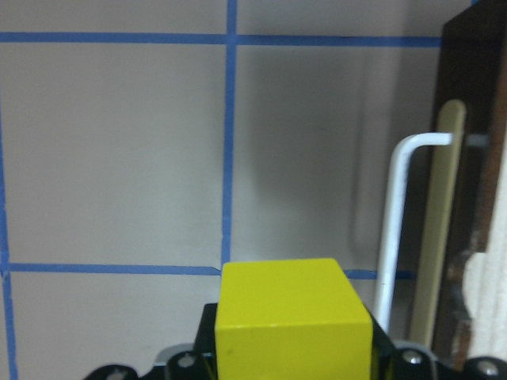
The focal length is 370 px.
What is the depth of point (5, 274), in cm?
40.0
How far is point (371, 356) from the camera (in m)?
0.123
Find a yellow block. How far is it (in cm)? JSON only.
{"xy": [295, 322], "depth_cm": 11.8}
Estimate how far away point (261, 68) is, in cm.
37.1
